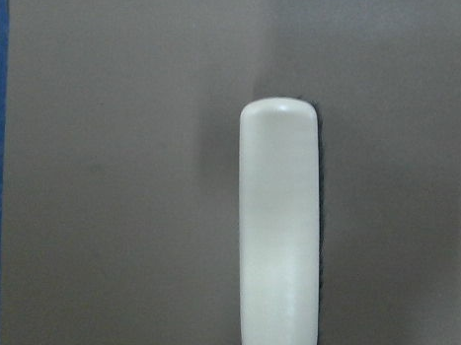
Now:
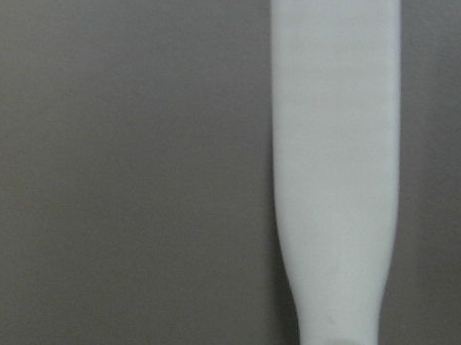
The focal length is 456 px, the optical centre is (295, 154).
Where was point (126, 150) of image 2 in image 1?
out of view
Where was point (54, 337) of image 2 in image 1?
out of view
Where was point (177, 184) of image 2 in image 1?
out of view
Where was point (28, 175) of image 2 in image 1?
out of view
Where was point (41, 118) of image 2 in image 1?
out of view
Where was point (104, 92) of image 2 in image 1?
out of view
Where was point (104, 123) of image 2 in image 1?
out of view
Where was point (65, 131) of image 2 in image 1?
out of view
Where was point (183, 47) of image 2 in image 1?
out of view
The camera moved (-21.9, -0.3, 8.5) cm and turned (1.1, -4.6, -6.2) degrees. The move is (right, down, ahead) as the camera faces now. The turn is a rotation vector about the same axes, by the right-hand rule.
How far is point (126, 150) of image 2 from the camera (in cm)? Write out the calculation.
Same point in image 1: out of view, so can't triangulate
Depth by eye ≈ 26.5 cm
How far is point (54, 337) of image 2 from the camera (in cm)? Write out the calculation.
Same point in image 1: out of view, so can't triangulate
Depth by eye ≈ 27.0 cm
